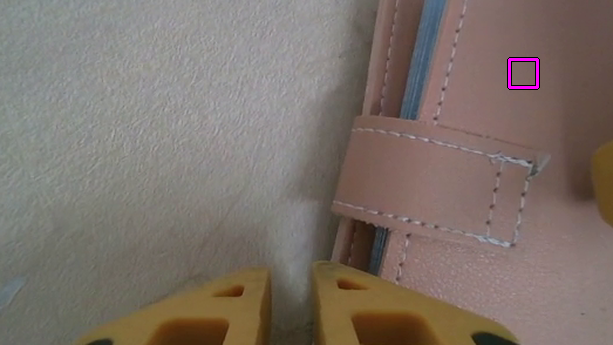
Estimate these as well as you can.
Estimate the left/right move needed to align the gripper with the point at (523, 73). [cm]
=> Looks like 4.8 cm right.
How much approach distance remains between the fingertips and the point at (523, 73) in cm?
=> About 1.8 cm.
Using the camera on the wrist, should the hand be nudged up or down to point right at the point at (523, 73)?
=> That's a move up.
